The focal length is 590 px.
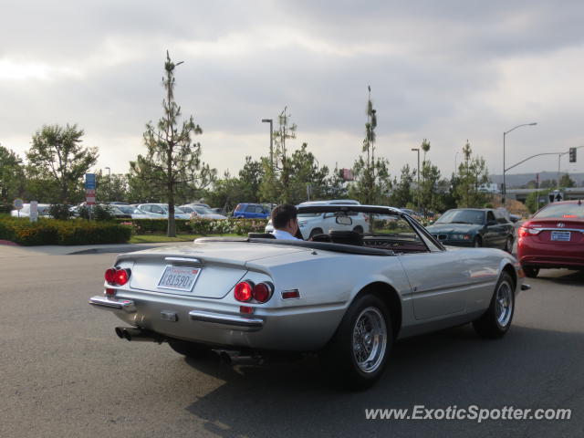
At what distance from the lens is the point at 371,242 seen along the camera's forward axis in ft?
19.7

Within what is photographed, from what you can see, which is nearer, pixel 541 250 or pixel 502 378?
pixel 502 378

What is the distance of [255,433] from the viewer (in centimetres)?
354

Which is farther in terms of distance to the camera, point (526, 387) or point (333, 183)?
point (333, 183)

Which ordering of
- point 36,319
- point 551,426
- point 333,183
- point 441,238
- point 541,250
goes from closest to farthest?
1. point 551,426
2. point 36,319
3. point 541,250
4. point 441,238
5. point 333,183

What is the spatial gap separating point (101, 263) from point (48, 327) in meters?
8.53

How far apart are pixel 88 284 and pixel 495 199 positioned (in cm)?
7510

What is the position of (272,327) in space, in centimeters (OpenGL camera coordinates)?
(-13, -69, -376)

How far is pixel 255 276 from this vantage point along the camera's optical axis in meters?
3.90

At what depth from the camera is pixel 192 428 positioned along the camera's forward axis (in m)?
3.64

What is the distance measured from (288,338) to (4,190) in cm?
5138

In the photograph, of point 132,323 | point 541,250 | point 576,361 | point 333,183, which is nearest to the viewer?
point 132,323

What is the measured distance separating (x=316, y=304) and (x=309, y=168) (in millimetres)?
29063

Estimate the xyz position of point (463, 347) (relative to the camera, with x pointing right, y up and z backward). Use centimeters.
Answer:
(172, -129, -590)

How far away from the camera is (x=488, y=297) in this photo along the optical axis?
19.6ft

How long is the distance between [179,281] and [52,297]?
17.8 ft

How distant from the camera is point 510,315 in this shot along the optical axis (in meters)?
6.45

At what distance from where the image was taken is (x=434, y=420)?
12.6ft

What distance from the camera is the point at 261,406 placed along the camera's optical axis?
13.3 ft

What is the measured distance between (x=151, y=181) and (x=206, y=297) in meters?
24.1

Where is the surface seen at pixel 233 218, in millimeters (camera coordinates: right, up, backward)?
(-3139, 24, -31391)

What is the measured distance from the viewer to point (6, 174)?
4500 centimetres
